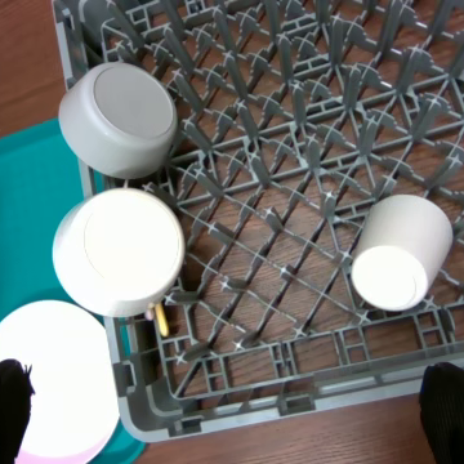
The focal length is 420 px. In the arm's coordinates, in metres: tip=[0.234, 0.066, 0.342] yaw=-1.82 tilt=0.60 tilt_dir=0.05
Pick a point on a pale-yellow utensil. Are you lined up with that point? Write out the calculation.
Pale-yellow utensil: at (160, 317)
Going straight down, the gripper lands at: (292, 310)
Offset right in the image ≈ -0.134 m
Offset up in the image ≈ -0.007 m
Image right, in the arm's axes = (cos(yaw), sin(yaw)) = (cos(-1.82), sin(-1.82)) = (-0.247, -0.969)
Image up, in the arm's axes = (-sin(yaw), cos(yaw)) = (0.969, -0.247)
Move = offset right × image right + offset up × image up = -0.134 × (-0.247, -0.969) + (-0.007) × (0.969, -0.247) = (0.026, 0.132) m
New position = tip + move = (0.234, 0.066) + (0.026, 0.132) = (0.260, 0.198) m
Distance to move = √(0.026² + 0.132²) = 0.135 m
Lined up (within 0.02 m)? 0.135 ≥ 0.02, so no
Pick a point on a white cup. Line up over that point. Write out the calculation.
White cup: at (402, 251)
Going straight down, the gripper lands at: (292, 310)
Offset right in the image ≈ 0.086 m
Offset up in the image ≈ 0.049 m
Image right, in the arm's axes = (cos(yaw), sin(yaw)) = (cos(-1.82), sin(-1.82)) = (-0.247, -0.969)
Image up, in the arm's axes = (-sin(yaw), cos(yaw)) = (0.969, -0.247)
Move = offset right × image right + offset up × image up = 0.086 × (-0.247, -0.969) + 0.049 × (0.969, -0.247) = (0.026, -0.095) m
New position = tip + move = (0.234, 0.066) + (0.026, -0.095) = (0.260, -0.029) m
Distance to move = √(0.026² + (-0.095)²) = 0.098 m
Lined up already (within 0.02 m)? 0.098 ≥ 0.02, so no
